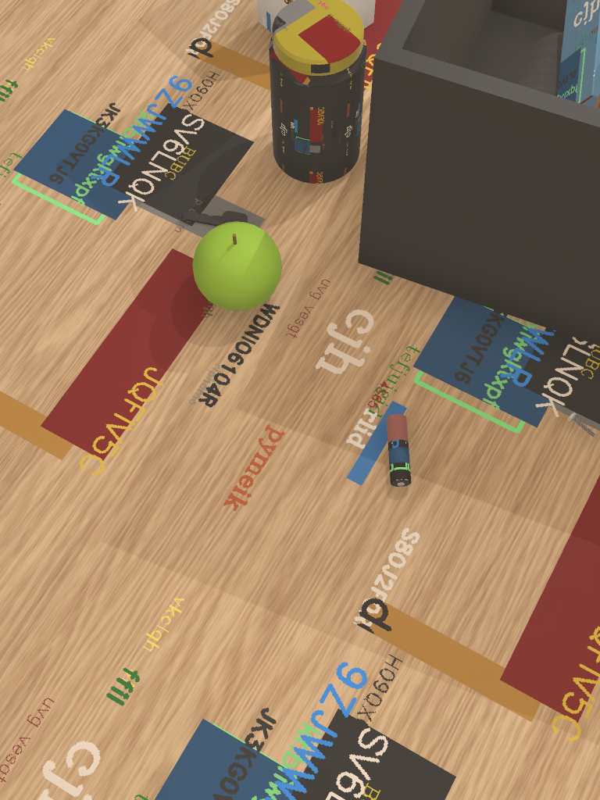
Input: Need depth of the battery located at x=398, y=450 from the camera. (Unit: mm)
Output: Its depth is about 764 millimeters.
Input: What is the distance between the camera and the jar located at x=317, y=89? (Unit: mm)
Output: Close to 777 millimeters.
Input: The point at x=85, y=580 and the key located at x=215, y=219: how much farther off is the second one? (Unit: mm)
Output: Looks like 125 millimeters.
Input: Estimate how far from the lens the point at x=571, y=146 is. (Unit: mm)
Output: Roughly 649 millimeters.
Input: depth of the point at x=577, y=480
(Unit: mm)
Output: The depth is 768 millimeters.
Input: Depth to the point at x=354, y=119, please. (Unit: mm)
Output: The camera is 826 millimeters from the point at x=354, y=119.
Input: Give the depth of the point at x=336, y=9 relative to the camera. (Unit: mm)
Output: The camera is 779 millimeters from the point at x=336, y=9.
